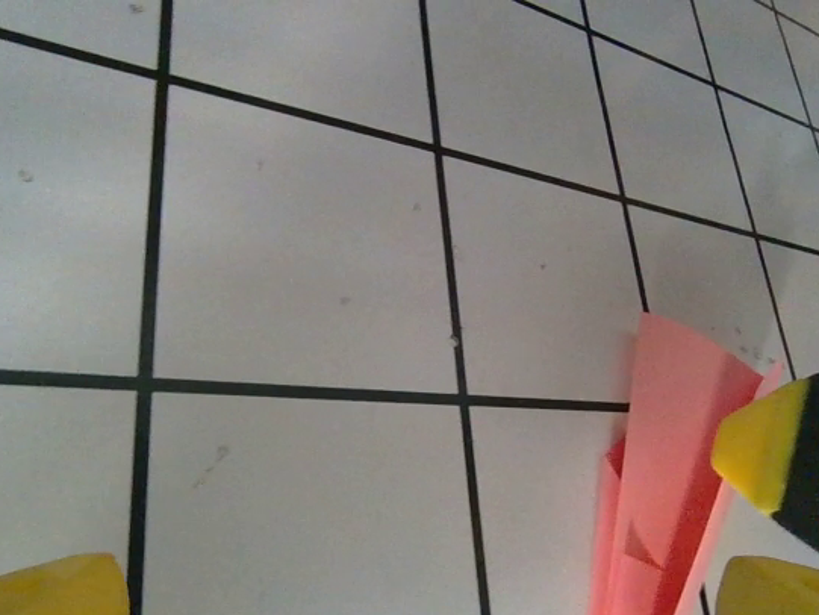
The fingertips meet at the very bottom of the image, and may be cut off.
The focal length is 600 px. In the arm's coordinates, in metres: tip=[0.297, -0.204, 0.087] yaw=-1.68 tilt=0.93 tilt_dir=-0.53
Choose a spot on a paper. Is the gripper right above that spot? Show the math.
Paper: at (662, 508)
Spot straight below the gripper: (275, 588)
Offset right in the picture ≈ 0.147 m
Offset up in the picture ≈ 0.030 m
Picture right, in the arm's axes = (cos(yaw), sin(yaw)) = (cos(-1.68), sin(-1.68)) = (-0.109, -0.994)
Picture up, in the arm's axes = (-sin(yaw), cos(yaw)) = (0.994, -0.109)
Move = offset right × picture right + offset up × picture up = 0.147 × (-0.109, -0.994) + 0.030 × (0.994, -0.109) = (0.014, -0.149) m
New position = tip + move = (0.297, -0.204) + (0.014, -0.149) = (0.311, -0.353) m
Length of the move = √(0.014² + (-0.149)²) = 0.150 m
Lined up (within 0.02 m)? 0.150 ≥ 0.02, so no
